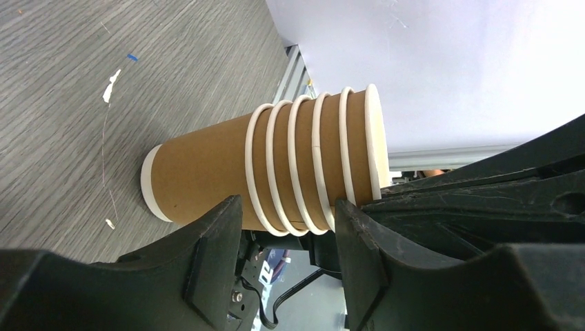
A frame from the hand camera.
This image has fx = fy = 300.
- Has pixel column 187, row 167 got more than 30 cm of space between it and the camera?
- no
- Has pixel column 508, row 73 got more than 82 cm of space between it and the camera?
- no
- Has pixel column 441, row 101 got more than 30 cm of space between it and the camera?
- yes
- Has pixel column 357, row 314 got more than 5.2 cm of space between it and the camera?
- yes
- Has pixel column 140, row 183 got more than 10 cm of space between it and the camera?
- yes
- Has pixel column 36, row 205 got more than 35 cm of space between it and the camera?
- no
